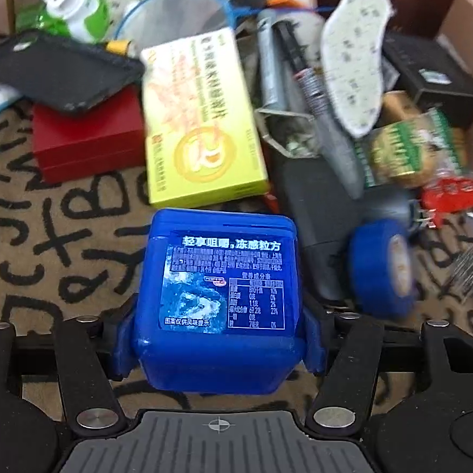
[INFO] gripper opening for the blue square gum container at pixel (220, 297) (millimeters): 51
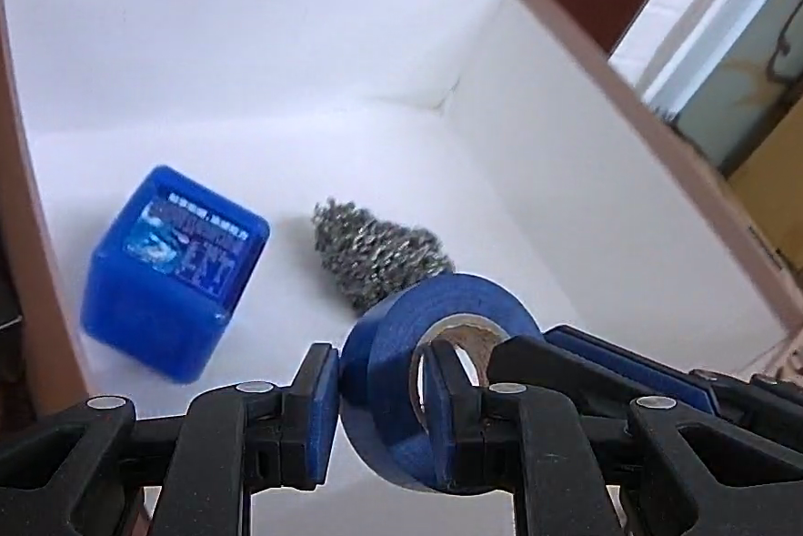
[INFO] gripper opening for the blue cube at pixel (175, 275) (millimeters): 53
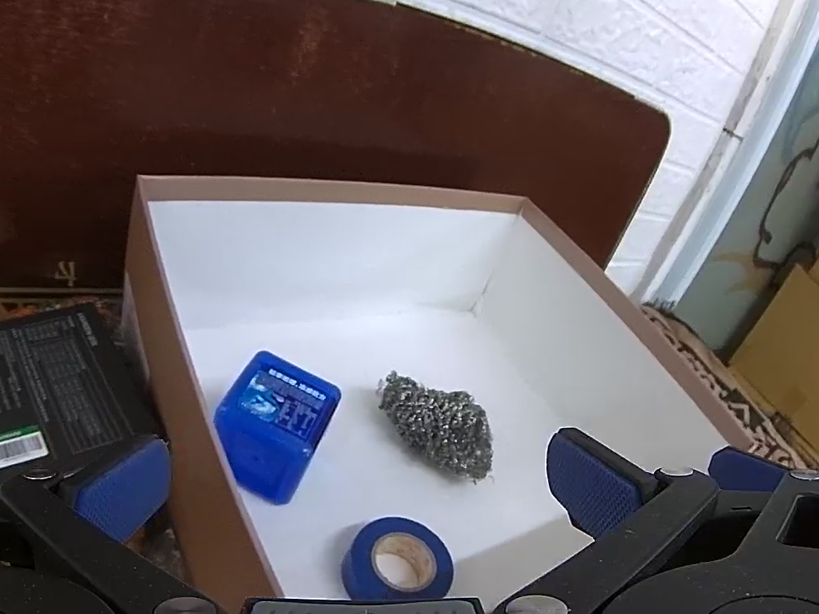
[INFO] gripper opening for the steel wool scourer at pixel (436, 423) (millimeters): 48
